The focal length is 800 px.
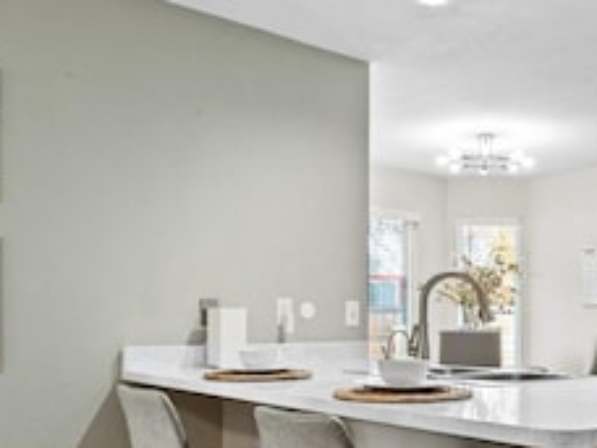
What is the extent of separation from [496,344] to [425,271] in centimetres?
404

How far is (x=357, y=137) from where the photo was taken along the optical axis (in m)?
4.08

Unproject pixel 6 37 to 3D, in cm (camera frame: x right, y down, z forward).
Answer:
(-100, -64, 321)

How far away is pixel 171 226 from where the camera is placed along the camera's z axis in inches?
137

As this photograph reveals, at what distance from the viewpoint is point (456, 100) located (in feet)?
15.6

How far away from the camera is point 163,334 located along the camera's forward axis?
3400mm

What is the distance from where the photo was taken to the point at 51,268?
3184 mm

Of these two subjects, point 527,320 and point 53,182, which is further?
point 527,320

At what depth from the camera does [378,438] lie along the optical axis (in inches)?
101

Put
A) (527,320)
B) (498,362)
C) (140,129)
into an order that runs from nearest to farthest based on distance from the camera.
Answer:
(498,362)
(140,129)
(527,320)

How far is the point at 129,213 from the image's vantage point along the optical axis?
3.38 m

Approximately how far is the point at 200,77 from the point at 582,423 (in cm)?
255

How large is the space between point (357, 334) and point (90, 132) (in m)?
1.53

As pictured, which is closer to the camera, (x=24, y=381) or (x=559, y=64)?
(x=24, y=381)

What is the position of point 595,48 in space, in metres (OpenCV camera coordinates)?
(1.42, -0.84, 3.75)

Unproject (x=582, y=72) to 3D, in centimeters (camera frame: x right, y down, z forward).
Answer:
(149, -79, 410)

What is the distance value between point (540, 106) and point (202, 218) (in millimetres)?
2322

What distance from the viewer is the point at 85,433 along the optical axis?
125 inches

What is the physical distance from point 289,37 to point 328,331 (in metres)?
1.37

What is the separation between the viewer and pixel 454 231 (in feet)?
23.3

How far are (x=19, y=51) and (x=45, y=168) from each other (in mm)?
423

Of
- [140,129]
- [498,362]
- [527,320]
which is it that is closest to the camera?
[498,362]

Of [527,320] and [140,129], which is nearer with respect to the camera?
[140,129]
